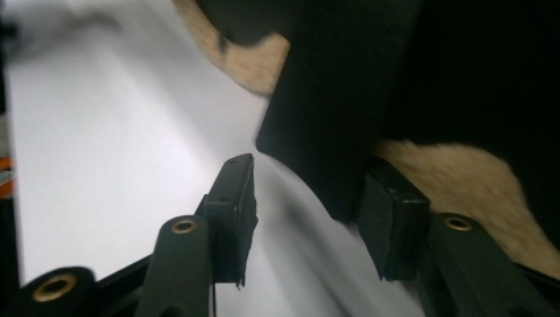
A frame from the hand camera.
Which is nearer to us in this shot, the surface at 416,274 or the surface at 44,91?
Answer: the surface at 416,274
Hey, which is nearer the camera, the surface at 509,173 or the surface at 189,77?
Answer: the surface at 509,173
Depth of the surface at 141,251 from the viewer, in centimeters?
Answer: approximately 11.4 centimeters
